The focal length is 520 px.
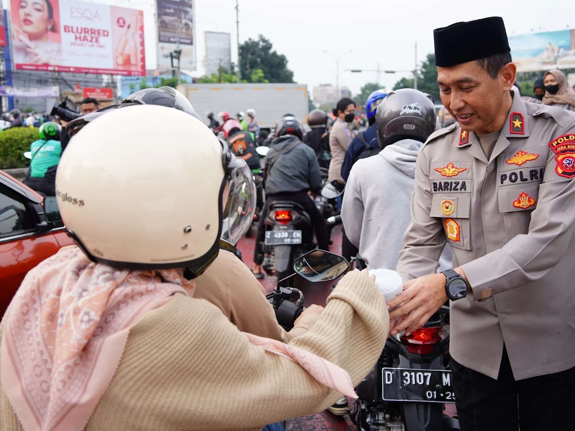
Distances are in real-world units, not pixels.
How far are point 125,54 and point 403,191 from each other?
148 feet

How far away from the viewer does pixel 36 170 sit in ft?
20.7

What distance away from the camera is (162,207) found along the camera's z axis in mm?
1139

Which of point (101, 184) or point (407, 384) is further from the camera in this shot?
point (407, 384)

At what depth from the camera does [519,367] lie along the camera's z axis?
180 centimetres

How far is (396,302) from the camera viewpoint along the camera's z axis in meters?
1.70

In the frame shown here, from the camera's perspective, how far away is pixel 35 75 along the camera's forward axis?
1898 inches

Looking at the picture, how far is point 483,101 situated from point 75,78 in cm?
5896

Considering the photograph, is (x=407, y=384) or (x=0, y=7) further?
(x=0, y=7)

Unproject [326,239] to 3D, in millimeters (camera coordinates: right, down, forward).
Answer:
(431, 267, 5755)

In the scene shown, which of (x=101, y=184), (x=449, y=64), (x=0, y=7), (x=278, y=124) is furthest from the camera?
(x=0, y=7)

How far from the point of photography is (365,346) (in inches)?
56.0

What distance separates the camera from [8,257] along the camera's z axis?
269 cm

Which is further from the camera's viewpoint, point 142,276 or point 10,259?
point 10,259

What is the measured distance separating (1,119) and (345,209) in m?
26.3

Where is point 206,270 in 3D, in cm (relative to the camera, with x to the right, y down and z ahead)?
(-22, 15, 144)

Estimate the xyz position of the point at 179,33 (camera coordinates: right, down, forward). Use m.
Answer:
(-9.92, -16.73, 47.73)

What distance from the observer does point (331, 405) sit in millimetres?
1253

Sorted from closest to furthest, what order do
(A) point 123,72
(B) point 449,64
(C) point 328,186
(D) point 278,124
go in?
(B) point 449,64
(C) point 328,186
(D) point 278,124
(A) point 123,72

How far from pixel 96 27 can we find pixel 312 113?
38.3 meters

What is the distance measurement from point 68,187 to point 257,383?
602mm

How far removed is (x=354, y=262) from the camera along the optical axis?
3448 millimetres

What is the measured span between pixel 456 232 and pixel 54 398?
1435 mm
